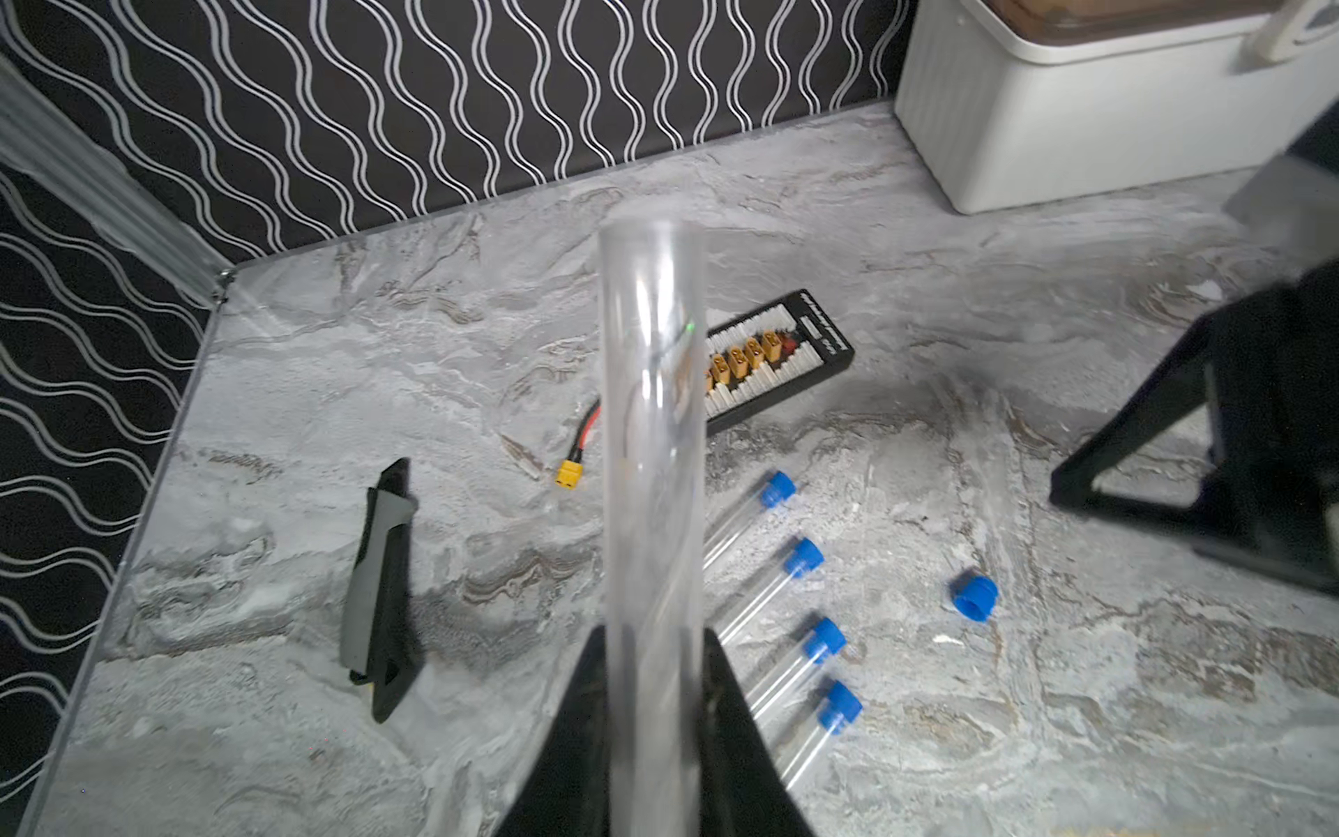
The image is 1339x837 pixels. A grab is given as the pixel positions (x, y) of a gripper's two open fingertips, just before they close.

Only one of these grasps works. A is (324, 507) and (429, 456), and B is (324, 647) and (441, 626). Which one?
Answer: B

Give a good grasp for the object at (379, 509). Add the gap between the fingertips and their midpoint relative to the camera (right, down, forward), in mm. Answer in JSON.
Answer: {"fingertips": [[322, 623], [441, 556]], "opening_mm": 77, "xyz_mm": [-177, 116, 299]}

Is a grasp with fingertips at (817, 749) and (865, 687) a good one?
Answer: Yes

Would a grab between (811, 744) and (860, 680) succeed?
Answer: Yes

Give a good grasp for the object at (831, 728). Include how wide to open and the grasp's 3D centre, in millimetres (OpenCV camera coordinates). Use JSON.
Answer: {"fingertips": [[782, 663], [897, 758]], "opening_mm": 64, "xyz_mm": [91, 152, 243]}

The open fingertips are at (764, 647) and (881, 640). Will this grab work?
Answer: Yes

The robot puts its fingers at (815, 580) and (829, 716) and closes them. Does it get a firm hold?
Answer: No

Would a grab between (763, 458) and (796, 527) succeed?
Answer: Yes

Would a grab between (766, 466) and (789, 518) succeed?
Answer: Yes

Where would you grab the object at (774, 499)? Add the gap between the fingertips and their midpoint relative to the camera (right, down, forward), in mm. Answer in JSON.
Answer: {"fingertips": [[764, 466], [790, 519]], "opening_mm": 37, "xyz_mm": [75, 58, 305]}

